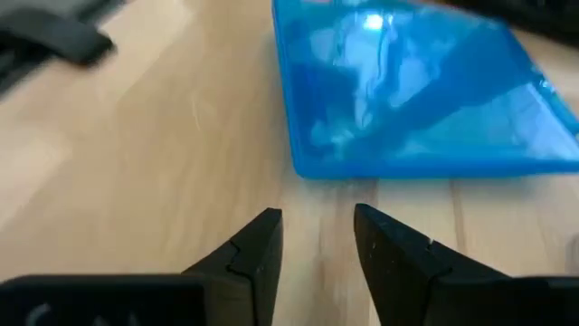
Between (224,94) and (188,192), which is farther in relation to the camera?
(224,94)

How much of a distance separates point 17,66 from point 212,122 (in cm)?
9.9

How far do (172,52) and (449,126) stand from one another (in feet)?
0.531

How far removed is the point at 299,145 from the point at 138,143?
74 mm

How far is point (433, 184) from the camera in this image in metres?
0.155

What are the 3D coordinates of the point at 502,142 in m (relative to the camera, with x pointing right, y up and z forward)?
(0.113, 0.012, 0.155)

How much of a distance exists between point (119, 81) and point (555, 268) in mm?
238

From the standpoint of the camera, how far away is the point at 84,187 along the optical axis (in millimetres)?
117

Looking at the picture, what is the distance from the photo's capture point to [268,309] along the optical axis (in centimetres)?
7.8

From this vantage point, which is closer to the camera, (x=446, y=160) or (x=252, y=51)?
(x=446, y=160)

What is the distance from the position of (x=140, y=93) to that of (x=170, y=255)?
0.087 metres

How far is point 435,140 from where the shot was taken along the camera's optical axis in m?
0.152

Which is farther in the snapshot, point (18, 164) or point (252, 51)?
point (252, 51)

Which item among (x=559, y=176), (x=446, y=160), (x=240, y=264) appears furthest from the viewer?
(x=559, y=176)

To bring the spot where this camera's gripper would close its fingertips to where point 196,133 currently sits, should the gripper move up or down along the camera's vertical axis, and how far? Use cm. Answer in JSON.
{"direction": "up", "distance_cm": 3.4}

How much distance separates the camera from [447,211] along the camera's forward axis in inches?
5.83

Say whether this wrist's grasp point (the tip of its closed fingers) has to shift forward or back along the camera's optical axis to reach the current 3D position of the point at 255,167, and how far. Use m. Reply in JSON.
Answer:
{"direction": "forward", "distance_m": 0.030}

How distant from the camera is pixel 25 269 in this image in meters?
0.098

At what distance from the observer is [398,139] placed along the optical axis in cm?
15.1

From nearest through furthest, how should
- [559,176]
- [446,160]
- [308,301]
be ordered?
[308,301] < [446,160] < [559,176]

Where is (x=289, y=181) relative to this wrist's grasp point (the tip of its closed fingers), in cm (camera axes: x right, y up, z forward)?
(-1.1, 1.1, 3.0)

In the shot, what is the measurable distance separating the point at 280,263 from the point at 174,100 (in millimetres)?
104

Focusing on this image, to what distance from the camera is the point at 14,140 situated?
122mm

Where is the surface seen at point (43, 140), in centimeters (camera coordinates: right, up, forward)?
(-10.6, 1.0, 12.5)

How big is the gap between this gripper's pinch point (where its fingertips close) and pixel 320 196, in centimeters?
2.9

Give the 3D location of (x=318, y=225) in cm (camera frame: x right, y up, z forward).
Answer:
(1.2, -2.6, 13.0)

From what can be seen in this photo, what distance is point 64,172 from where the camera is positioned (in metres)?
0.119
